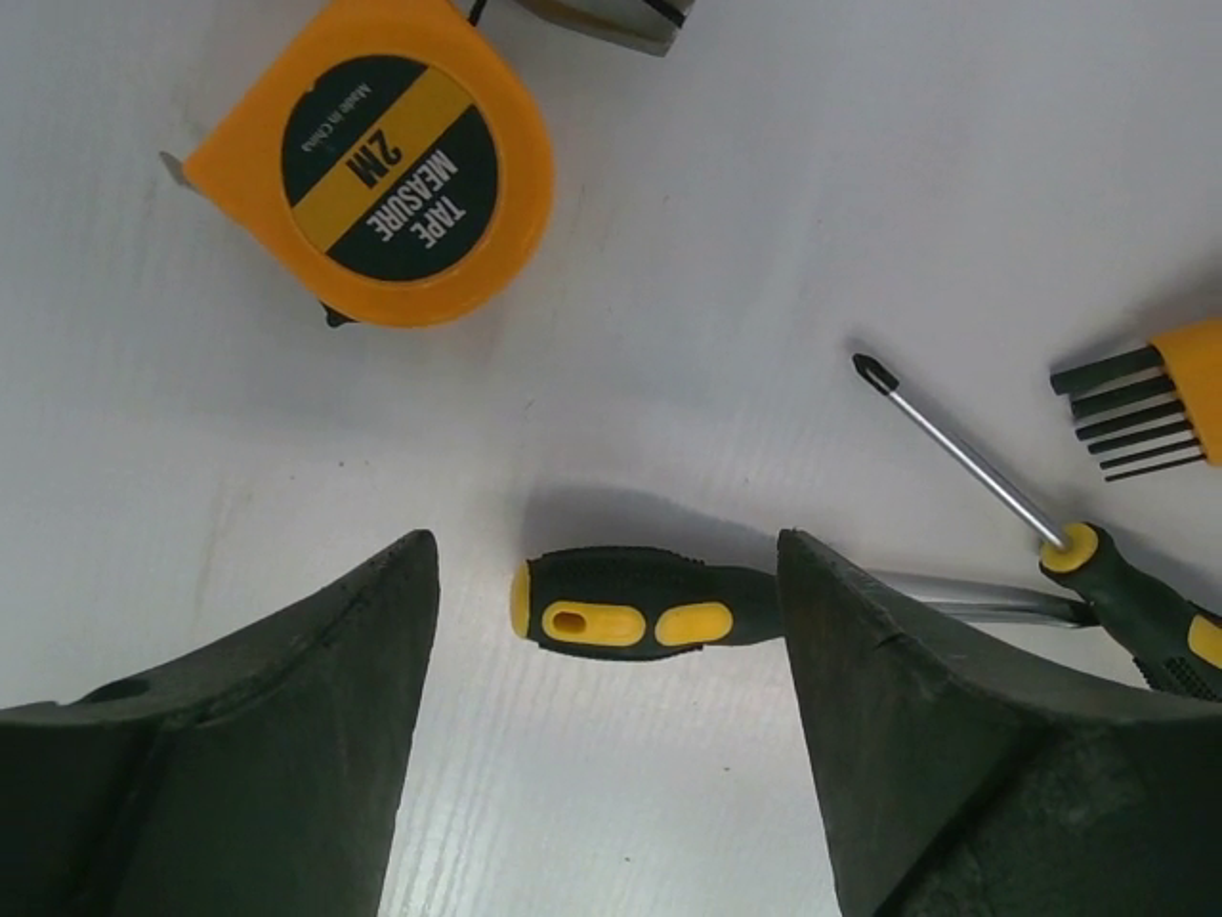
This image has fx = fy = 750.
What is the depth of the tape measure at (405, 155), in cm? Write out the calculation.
Actual span ≈ 5.7 cm
Endpoints: (297, 276), (496, 55)
Span in pixels = √((496 − 297)² + (276 − 55)²) = 297 px
Distance = focal length × actual span ÷ span in pixels = 750 × 5.7 ÷ 297 = 14.4 cm
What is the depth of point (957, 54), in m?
0.159
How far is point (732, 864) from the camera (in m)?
0.216
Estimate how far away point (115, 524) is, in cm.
17.5
